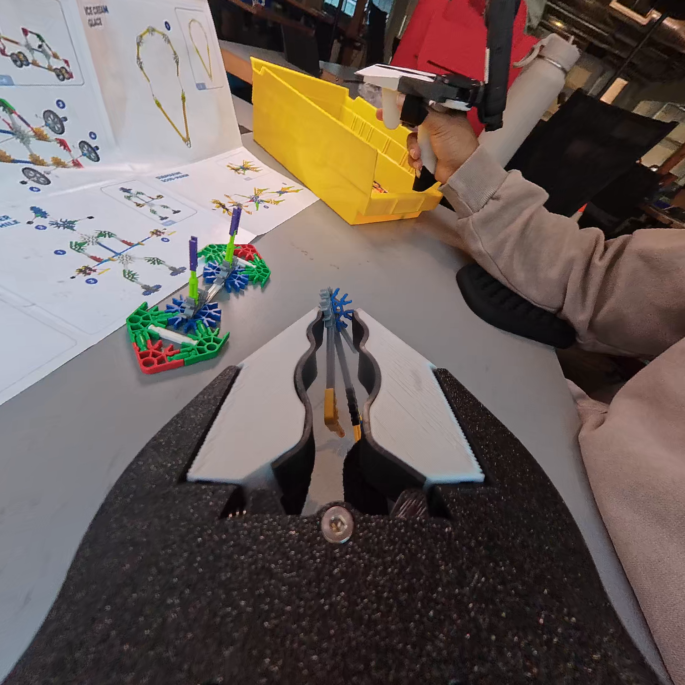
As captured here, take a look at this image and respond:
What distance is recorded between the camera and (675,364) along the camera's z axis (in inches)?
10.38

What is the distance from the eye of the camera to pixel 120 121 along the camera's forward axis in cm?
29.8

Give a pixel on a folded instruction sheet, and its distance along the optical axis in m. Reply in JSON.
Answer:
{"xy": [111, 111], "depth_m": 0.288}

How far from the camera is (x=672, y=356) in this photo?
0.891ft

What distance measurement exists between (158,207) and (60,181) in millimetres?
76

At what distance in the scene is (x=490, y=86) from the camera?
34.5 centimetres

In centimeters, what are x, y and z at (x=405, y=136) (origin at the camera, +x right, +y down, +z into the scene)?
(11.2, -36.7, 51.1)

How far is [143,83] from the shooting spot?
305mm

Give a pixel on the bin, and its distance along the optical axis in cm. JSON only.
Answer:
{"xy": [315, 141], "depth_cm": 40.0}

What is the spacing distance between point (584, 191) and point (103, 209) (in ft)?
4.45

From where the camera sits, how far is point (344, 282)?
1.065 feet

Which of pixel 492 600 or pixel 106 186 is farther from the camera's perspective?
pixel 106 186

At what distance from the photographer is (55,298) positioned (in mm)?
194

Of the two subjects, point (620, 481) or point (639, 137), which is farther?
point (639, 137)

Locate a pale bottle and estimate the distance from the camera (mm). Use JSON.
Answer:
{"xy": [537, 85], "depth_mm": 564}

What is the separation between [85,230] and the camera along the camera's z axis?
0.790 ft

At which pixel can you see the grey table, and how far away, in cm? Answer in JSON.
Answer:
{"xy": [389, 259], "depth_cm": 39.5}

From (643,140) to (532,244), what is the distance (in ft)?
3.26

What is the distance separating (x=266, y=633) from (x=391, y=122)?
0.50m

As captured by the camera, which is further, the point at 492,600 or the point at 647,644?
the point at 647,644

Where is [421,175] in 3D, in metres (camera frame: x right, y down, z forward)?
(0.119, -0.252, 0.433)
